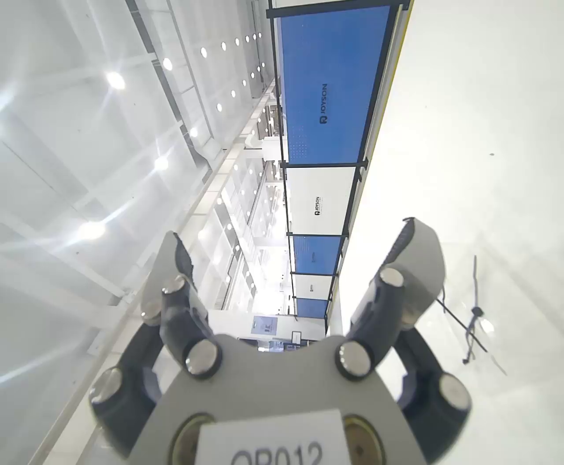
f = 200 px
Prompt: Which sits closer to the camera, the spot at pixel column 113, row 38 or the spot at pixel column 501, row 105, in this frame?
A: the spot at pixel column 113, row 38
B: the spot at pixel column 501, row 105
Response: B

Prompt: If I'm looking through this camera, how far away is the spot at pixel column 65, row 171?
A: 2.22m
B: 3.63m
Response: A

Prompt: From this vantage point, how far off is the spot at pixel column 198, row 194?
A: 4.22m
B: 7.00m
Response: A

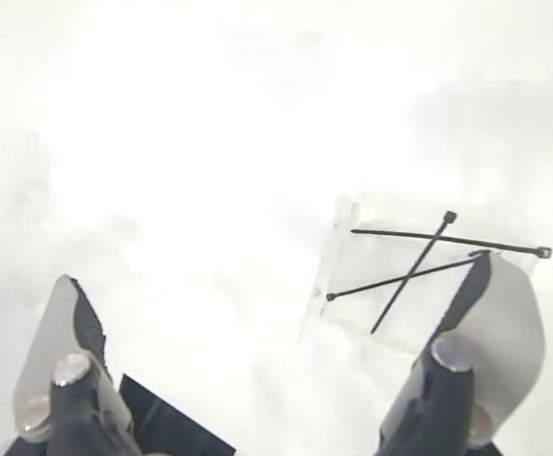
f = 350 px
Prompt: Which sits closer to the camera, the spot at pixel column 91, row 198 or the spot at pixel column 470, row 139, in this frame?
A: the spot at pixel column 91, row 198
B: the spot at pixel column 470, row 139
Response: B

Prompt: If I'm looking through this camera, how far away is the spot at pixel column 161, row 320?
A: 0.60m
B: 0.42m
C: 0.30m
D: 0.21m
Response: C

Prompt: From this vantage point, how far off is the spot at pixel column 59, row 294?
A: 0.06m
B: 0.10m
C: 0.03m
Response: B

